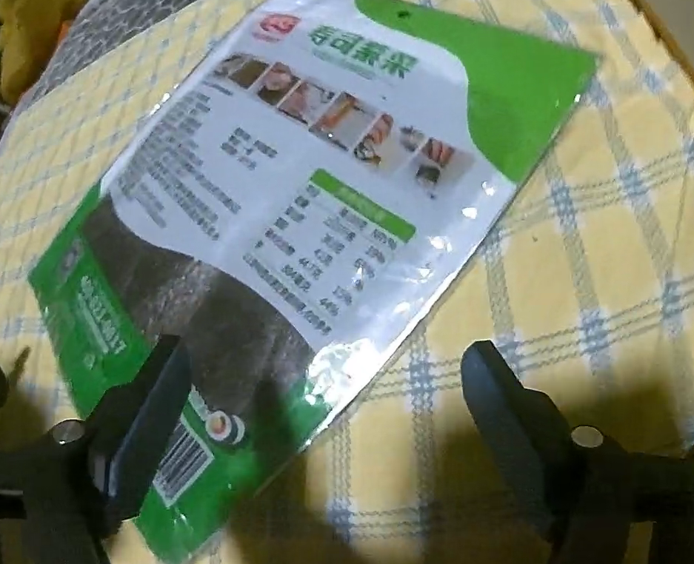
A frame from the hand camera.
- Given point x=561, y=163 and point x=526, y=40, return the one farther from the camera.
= point x=526, y=40
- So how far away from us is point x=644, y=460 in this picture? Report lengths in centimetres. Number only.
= 7.0
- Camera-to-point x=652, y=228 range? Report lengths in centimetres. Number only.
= 12.7
